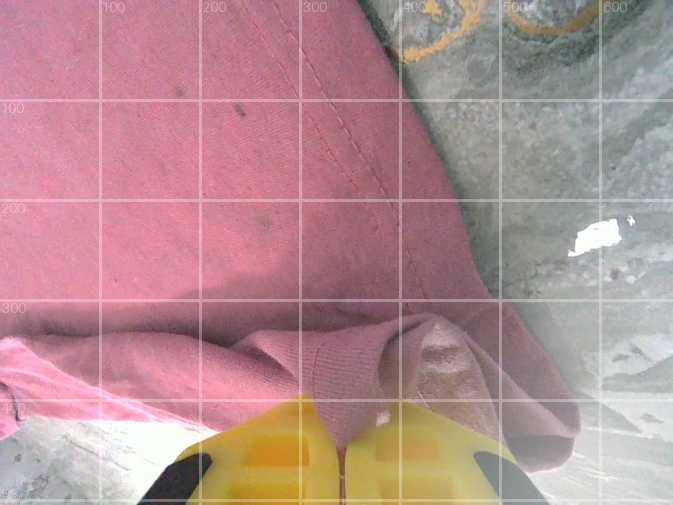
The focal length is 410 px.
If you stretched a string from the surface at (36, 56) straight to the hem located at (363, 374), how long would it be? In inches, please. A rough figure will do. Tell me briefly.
Straight line: 5 inches.
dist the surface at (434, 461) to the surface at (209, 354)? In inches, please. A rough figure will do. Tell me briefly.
4 inches or so.
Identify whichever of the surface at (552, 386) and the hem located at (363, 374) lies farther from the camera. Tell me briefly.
The surface at (552, 386) lies farther out.
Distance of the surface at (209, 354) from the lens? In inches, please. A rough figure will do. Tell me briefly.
Looks like 6 inches.
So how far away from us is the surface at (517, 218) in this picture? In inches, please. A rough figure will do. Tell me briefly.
The surface at (517, 218) sits about 3 inches away.
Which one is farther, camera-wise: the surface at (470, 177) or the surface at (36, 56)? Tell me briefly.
The surface at (36, 56), it's more distant.
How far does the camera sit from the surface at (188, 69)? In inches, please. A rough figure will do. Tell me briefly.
Roughly 4 inches from the viewpoint.
